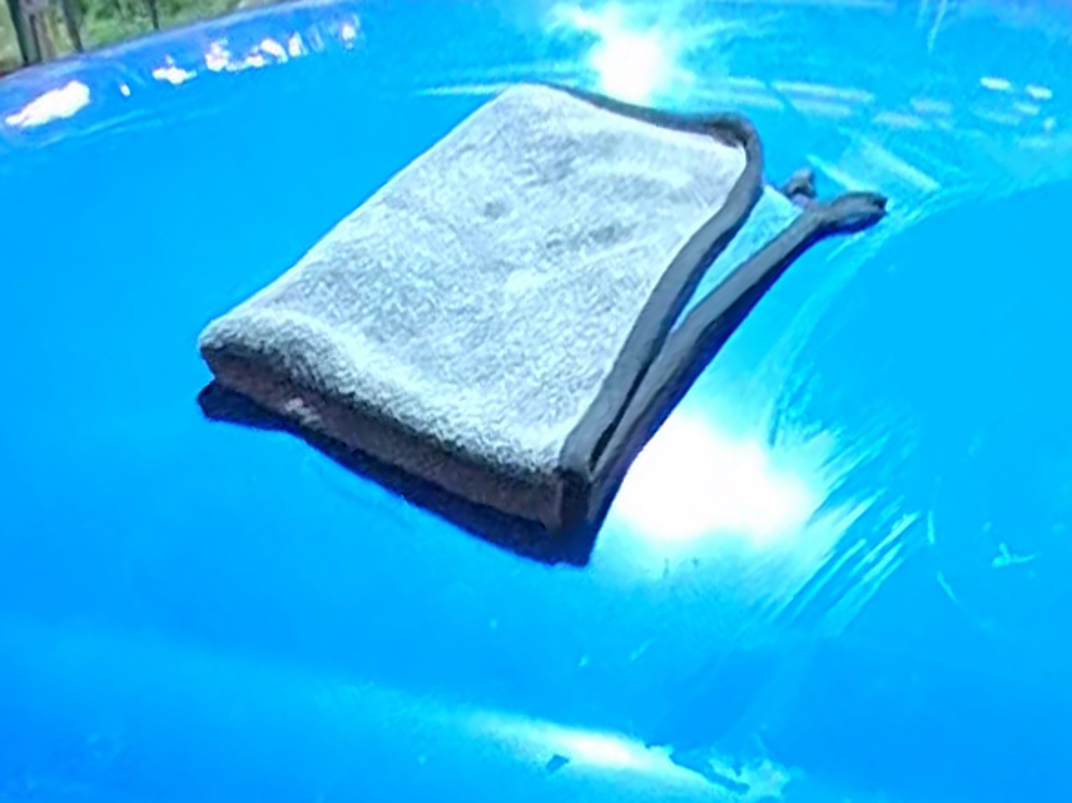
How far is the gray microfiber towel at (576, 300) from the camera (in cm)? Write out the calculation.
Edges: (200, 349), (882, 200)
True size ≈ 24.7 cm
Apparent size = √((882 − 200)² + (349 − 200)²) = 698 px
Focal length ≈ 1120 px
Depth = focal length × true size ÷ apparent size = 1120 × 24.7 ÷ 698 = 39.6 cm
